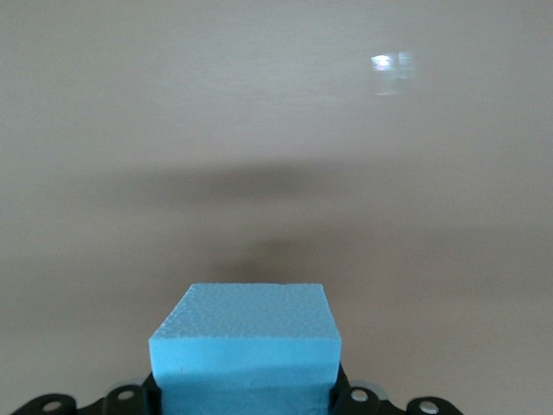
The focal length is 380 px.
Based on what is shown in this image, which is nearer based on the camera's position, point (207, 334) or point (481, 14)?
point (207, 334)

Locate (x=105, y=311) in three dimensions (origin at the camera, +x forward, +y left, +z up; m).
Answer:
(0.325, 0.150, -0.092)

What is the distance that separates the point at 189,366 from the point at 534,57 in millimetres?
317

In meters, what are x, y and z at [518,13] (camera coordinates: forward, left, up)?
(0.272, -0.175, 0.140)

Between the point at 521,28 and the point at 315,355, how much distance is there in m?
0.291

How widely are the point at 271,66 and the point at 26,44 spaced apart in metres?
0.178

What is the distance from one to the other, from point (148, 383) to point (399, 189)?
0.791 ft

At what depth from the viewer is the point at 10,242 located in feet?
1.012

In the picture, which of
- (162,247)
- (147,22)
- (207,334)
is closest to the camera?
(207,334)

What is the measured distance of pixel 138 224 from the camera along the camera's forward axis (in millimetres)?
306

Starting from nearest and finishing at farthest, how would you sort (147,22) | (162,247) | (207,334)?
(207,334) → (147,22) → (162,247)

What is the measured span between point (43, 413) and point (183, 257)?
214 millimetres

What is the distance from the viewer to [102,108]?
0.284 m

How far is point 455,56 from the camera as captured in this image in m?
0.278

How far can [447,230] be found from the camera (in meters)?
0.311

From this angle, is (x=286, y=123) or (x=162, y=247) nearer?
(x=286, y=123)

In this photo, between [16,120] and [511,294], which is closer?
[16,120]

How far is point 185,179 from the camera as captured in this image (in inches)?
11.73

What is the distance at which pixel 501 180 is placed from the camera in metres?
0.301

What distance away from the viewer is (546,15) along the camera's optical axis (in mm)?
272

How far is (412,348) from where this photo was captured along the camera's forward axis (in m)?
0.337

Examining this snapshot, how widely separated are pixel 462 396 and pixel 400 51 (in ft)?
1.034

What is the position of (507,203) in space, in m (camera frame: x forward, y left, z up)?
(0.306, -0.190, 0.003)
